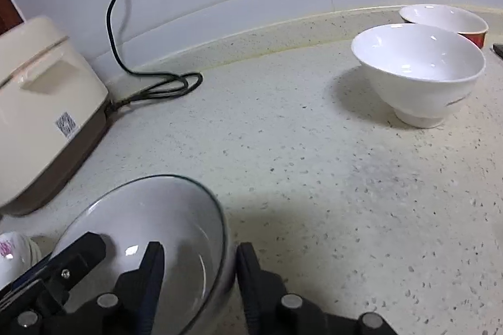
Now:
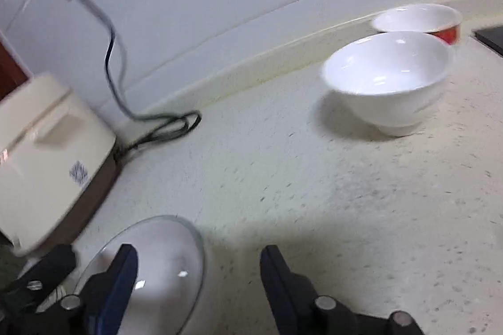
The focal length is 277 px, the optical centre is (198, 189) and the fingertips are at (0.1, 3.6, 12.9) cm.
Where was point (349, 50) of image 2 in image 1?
[378, 32]
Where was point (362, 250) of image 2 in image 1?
[383, 237]
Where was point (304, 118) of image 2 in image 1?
[318, 93]
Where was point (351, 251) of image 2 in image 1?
[371, 237]
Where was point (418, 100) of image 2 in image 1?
[448, 94]
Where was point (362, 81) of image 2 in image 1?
[390, 65]
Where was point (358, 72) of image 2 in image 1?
[386, 55]
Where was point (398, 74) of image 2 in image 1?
[424, 67]
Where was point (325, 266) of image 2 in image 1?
[343, 251]
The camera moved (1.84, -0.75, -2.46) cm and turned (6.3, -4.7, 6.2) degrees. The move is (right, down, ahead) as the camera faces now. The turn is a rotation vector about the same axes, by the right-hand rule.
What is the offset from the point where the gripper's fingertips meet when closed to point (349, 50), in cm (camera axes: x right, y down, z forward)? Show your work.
In image 1: (378, 32)
Lens distortion: too large to triangulate
Depth ≈ 21.3 cm
Right of the camera ≈ 14.6 cm
Down from the camera ≈ -13.4 cm
Offset = (right, down, depth) - fingertips = (14.6, -13.4, 21.3) - (0.1, 3.6, 12.9) = (14.5, -17.0, 8.4) cm
If I closed now, would that point be between the fingertips? no
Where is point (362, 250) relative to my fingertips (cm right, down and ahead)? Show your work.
In image 1: (383, 237)
Lens distortion: too large to triangulate
Depth ≈ 13.9 cm
Right of the camera ≈ 9.6 cm
Down from the camera ≈ 3.6 cm
Offset = (right, down, depth) - fingertips = (9.6, 3.6, 13.9) - (0.1, 3.6, 12.9) = (9.5, 0.0, 1.0) cm
If I closed now, would that point be between the fingertips? no
